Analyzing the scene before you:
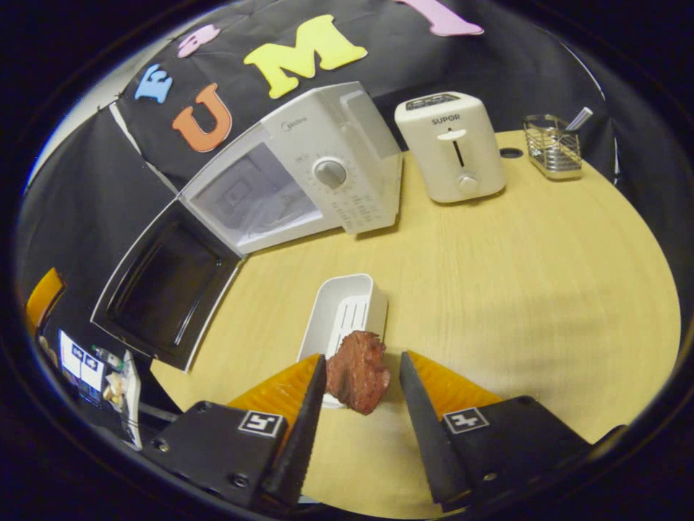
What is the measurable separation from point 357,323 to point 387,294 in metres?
0.056

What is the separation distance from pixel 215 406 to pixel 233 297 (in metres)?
0.427

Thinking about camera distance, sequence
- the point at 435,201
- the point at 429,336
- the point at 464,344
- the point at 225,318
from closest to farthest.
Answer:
1. the point at 464,344
2. the point at 429,336
3. the point at 435,201
4. the point at 225,318

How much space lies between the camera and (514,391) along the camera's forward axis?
127 millimetres

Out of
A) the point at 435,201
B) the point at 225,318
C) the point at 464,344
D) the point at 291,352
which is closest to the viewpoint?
the point at 464,344

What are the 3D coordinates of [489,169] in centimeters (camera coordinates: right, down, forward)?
(19.8, -14.6, 25.7)

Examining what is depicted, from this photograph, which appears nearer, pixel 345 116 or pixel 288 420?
pixel 288 420

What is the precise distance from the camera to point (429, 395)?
0.086 metres

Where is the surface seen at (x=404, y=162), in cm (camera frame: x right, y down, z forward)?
(13.1, -25.8, 48.1)

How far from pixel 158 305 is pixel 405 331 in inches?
17.36

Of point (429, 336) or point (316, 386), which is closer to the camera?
point (316, 386)

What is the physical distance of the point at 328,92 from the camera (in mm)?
216

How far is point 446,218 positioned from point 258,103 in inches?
30.38

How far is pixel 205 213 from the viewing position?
426mm

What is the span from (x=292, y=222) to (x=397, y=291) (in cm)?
26.0

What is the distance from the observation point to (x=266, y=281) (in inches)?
16.95

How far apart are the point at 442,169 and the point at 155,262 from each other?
526 millimetres

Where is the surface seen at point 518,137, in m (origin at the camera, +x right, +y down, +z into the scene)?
(0.388, -0.324, 0.346)

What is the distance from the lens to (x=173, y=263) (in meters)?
0.370

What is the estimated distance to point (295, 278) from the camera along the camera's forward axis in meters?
0.389

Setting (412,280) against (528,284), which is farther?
(412,280)

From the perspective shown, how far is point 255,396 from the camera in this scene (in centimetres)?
8.8

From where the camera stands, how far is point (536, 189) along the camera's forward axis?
10.17 inches
